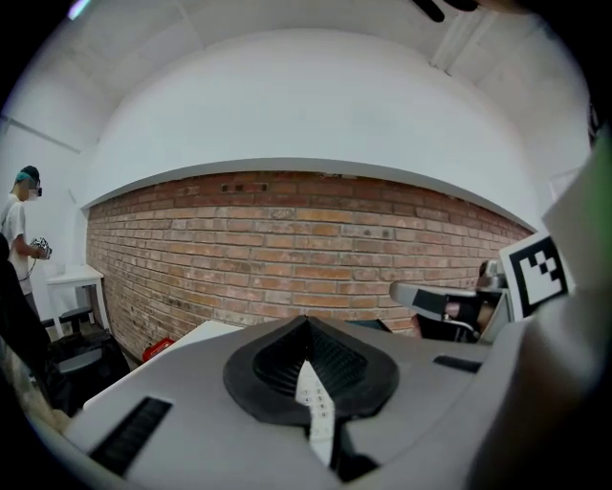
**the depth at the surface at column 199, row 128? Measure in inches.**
Around 18.2 in.

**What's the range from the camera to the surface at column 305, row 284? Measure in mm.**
Around 575 mm.

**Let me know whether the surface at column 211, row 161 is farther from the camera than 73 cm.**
No.

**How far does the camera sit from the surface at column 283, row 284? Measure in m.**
Around 0.576 m.

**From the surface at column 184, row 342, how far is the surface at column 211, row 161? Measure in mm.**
Around 706 mm.

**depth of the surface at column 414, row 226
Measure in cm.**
Around 57.8 cm.

